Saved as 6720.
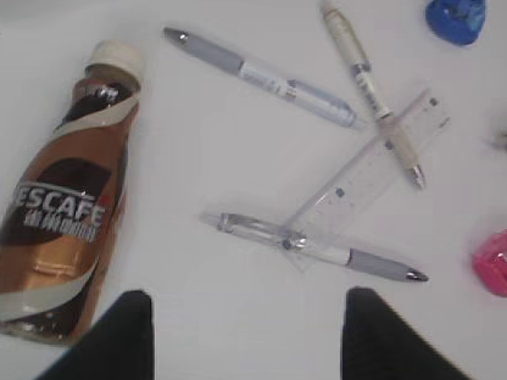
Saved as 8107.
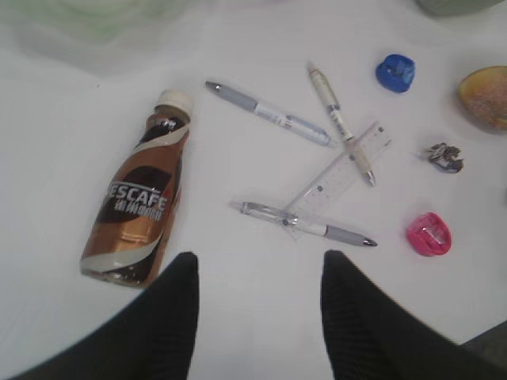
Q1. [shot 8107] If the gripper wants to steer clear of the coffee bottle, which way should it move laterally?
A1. right

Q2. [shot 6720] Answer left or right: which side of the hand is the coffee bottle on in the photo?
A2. left

